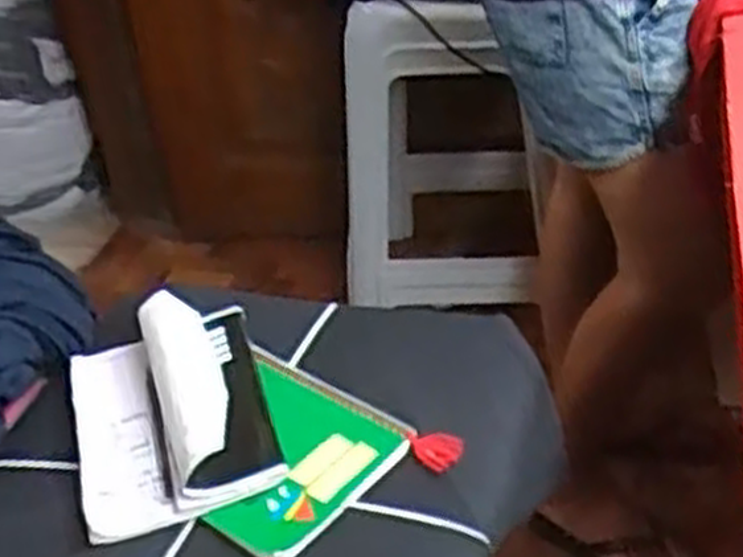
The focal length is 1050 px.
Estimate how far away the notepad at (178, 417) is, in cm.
79.6
